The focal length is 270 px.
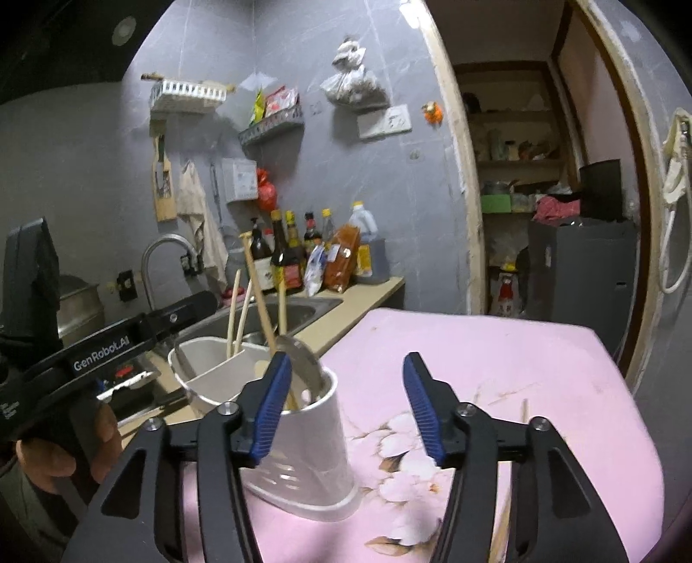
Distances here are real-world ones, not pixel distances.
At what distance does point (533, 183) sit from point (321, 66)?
1619mm

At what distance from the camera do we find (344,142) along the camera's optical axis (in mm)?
796

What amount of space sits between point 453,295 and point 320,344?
1.644 feet

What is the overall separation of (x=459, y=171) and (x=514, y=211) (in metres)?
1.272

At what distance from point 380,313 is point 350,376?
0.213 m

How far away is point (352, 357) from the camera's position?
0.417 m

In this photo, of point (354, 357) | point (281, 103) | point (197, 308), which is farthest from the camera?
point (281, 103)

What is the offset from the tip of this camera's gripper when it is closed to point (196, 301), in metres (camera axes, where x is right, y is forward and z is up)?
(-0.097, 0.026, 0.028)

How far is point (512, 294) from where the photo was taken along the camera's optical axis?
4.833 feet

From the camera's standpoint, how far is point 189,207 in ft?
2.303

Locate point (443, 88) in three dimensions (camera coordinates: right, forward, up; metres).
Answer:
(0.301, 0.593, 0.603)

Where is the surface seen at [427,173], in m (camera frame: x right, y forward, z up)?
(0.248, 0.708, 0.343)

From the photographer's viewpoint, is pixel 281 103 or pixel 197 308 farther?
pixel 281 103

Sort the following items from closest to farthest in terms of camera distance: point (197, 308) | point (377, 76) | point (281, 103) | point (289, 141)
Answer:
point (197, 308)
point (377, 76)
point (281, 103)
point (289, 141)

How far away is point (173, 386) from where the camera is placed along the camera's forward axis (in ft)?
1.214

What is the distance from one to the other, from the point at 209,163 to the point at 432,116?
749 mm

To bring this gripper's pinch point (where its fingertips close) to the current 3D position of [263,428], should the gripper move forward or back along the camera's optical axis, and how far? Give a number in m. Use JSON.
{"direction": "back", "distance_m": 0.054}

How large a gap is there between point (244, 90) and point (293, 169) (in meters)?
0.461

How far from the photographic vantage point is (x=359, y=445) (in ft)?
0.787

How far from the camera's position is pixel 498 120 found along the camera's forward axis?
145.3 centimetres

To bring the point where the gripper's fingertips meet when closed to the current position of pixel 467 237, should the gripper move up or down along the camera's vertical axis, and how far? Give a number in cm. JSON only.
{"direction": "up", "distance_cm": 18.8}

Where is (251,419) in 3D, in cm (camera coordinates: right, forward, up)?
(-2.9, 7.4, -4.2)

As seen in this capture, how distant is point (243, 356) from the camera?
0.230m

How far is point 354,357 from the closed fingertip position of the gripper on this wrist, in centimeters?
29.6

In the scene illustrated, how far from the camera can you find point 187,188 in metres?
0.693

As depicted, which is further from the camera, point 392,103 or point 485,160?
point 485,160
